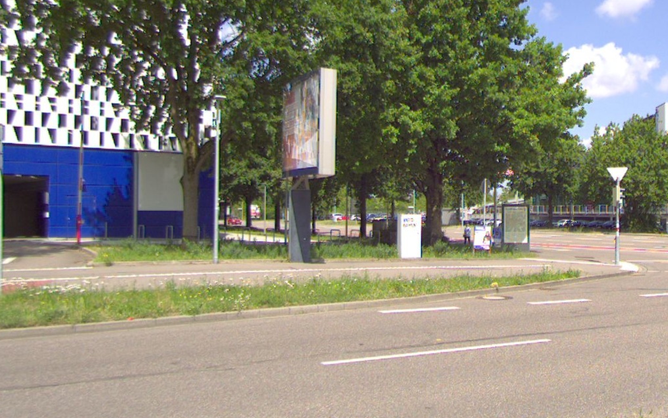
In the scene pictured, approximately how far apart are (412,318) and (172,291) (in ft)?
14.3

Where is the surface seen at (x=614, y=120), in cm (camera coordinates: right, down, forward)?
(3262, -999, 7149)

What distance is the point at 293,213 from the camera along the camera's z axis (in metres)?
20.3

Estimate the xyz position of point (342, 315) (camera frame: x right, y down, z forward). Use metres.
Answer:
(0.14, 1.54, 9.94)

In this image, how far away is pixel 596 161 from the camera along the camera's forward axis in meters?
64.7

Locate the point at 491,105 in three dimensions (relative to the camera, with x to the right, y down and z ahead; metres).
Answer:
(6.56, -4.16, 26.47)

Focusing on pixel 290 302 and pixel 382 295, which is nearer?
pixel 290 302

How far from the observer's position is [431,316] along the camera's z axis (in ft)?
31.8

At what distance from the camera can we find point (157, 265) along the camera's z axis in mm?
17788

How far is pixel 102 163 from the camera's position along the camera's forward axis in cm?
3701

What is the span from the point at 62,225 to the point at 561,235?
111 feet

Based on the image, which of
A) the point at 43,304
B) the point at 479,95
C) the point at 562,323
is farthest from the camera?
the point at 479,95

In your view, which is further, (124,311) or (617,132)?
(617,132)

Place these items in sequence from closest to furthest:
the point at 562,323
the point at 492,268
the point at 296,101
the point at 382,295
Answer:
the point at 562,323 → the point at 382,295 → the point at 492,268 → the point at 296,101

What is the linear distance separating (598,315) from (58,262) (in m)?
14.2

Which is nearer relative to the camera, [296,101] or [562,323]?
[562,323]

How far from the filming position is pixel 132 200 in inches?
1213

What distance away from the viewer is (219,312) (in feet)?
33.9

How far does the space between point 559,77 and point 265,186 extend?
1526 inches

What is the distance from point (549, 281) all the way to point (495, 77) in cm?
1384

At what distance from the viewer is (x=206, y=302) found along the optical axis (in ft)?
34.8

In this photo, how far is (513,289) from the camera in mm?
13501

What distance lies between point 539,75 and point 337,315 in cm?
2595
